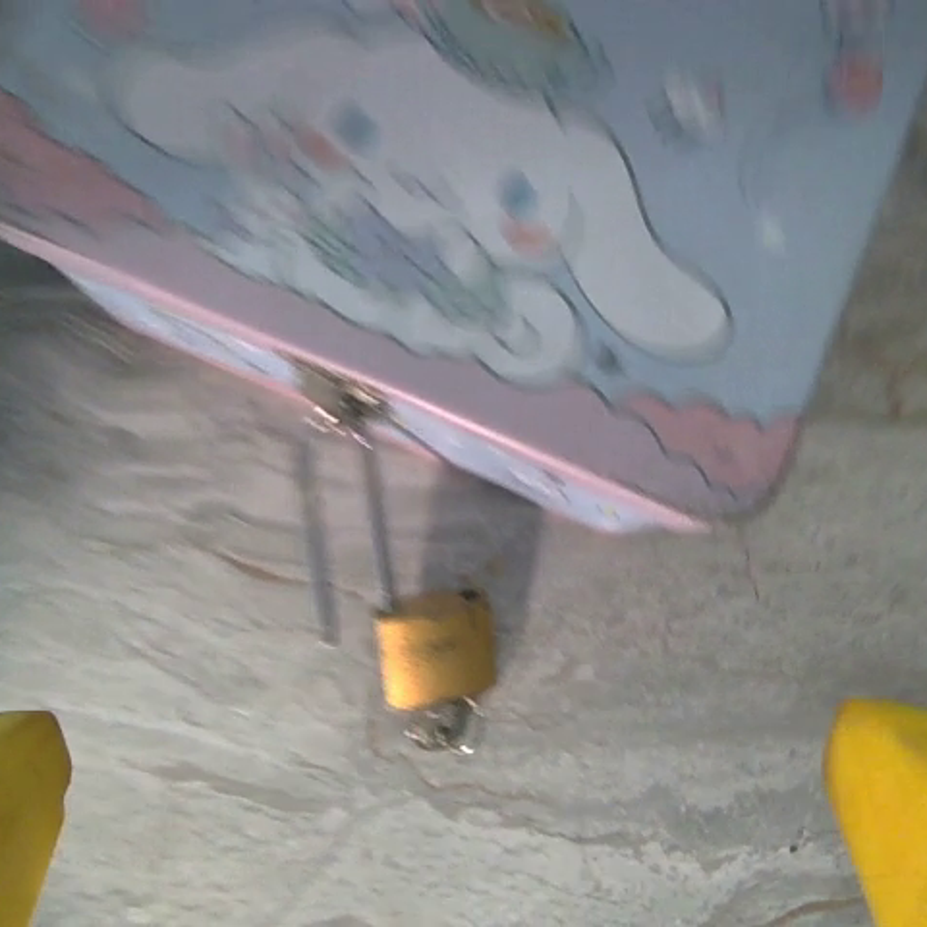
Does the clasp near column 342, row 406 have to be shifted right or left in the frame to come in line with the gripper?
Answer: Right.
With fingertips that can travel 0.22 metres in a straight line, would the gripper fail to reach the pastel cartoon tin near column 441, row 192?
Answer: No.
With the clasp near column 342, row 406 as the fixed target, is the pastel cartoon tin near column 441, row 192 moved down or up in the image?
Answer: Down.
